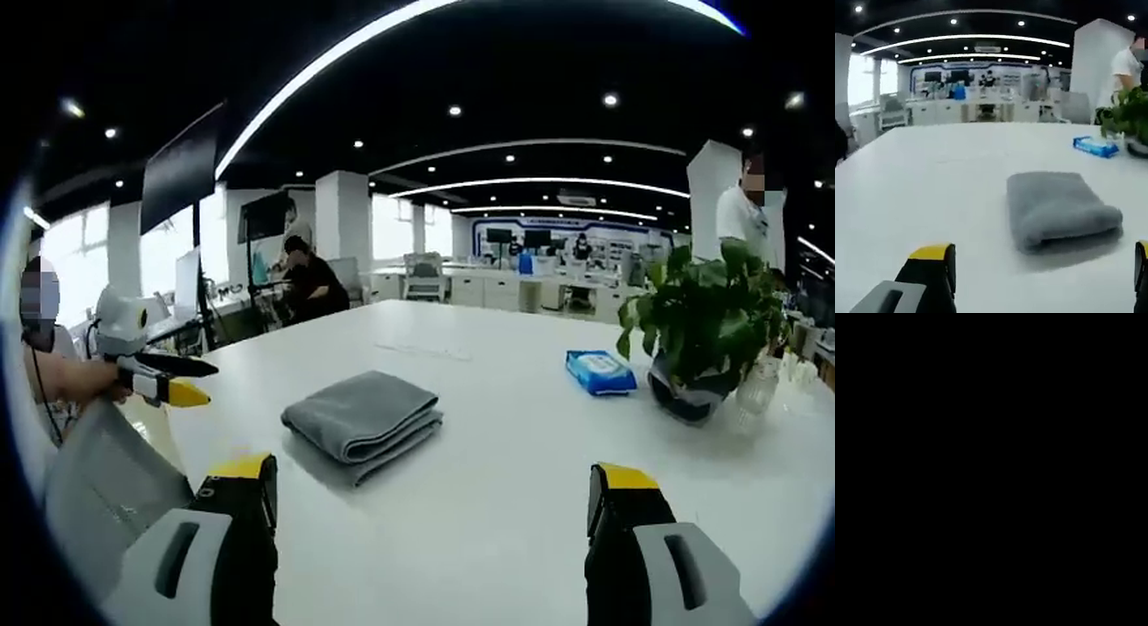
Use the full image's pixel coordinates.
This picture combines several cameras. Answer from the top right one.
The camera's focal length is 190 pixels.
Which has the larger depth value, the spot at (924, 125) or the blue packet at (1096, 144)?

the spot at (924, 125)

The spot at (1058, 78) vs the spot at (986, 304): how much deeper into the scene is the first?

198.8 inches

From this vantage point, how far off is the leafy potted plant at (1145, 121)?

19.4 inches

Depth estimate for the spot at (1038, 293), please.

6.7 inches

